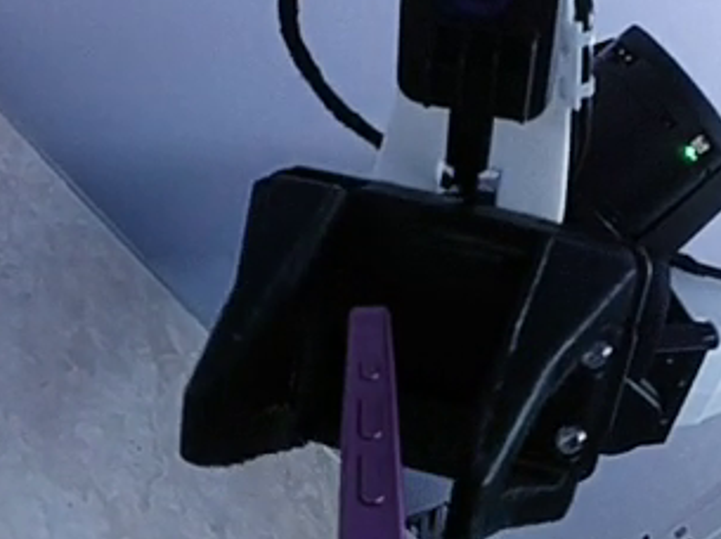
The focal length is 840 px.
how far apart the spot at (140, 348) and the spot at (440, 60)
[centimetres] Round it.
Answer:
42 cm
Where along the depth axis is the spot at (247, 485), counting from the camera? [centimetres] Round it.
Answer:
54 cm
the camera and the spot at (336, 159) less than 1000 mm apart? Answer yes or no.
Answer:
yes
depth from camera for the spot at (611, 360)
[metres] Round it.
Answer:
0.20 m
